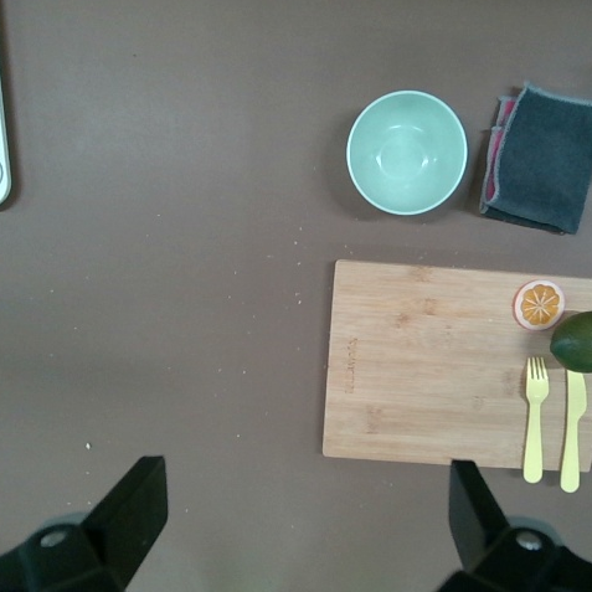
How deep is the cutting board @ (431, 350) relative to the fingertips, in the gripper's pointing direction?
~38.7cm
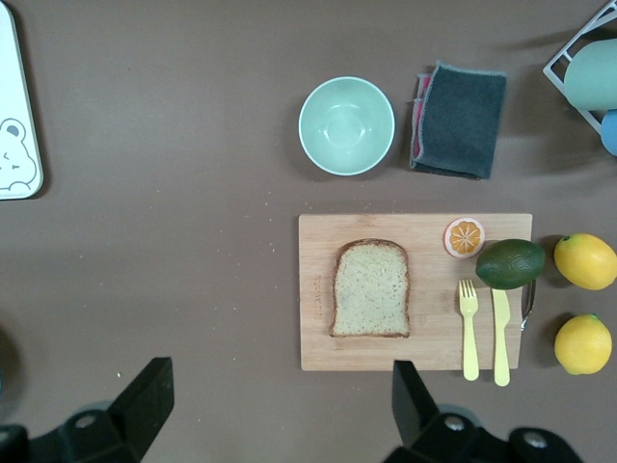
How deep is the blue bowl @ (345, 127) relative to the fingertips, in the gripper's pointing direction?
~36.2cm
